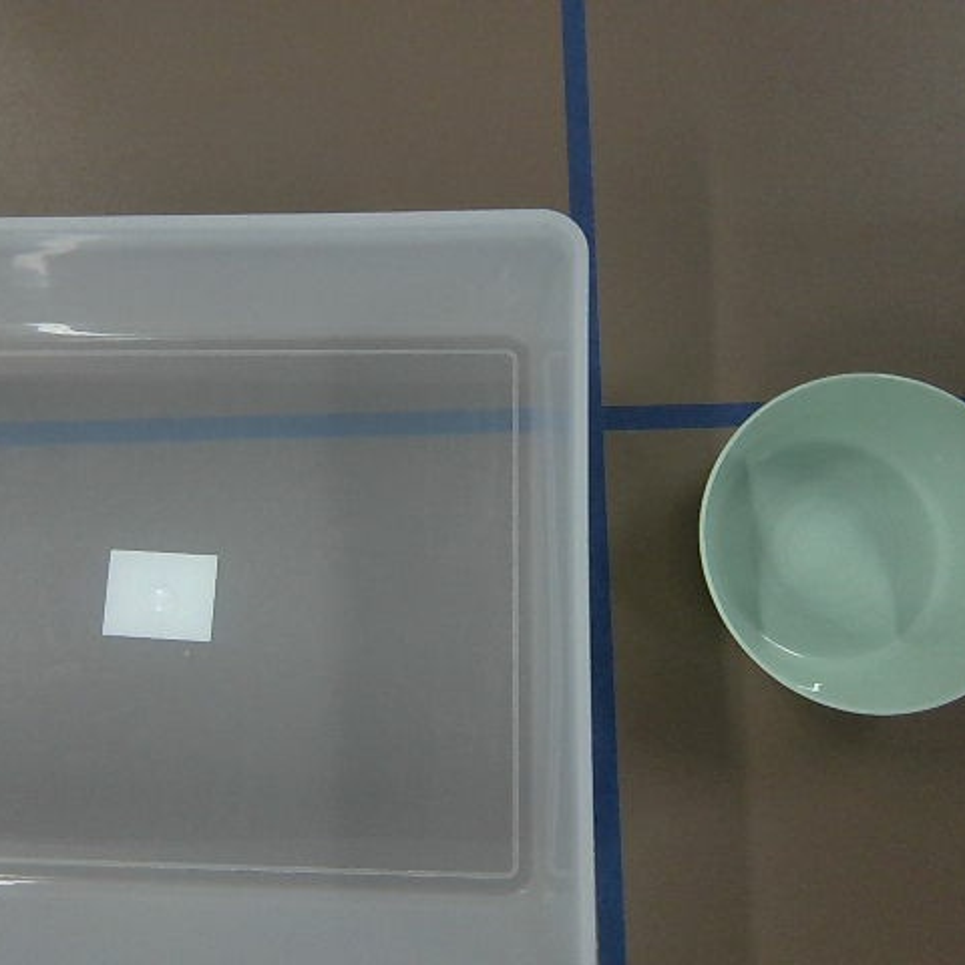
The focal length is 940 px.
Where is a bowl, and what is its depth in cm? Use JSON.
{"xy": [873, 539], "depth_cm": 36.8}
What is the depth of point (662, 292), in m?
0.384
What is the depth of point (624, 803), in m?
0.359
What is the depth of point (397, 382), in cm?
38.5
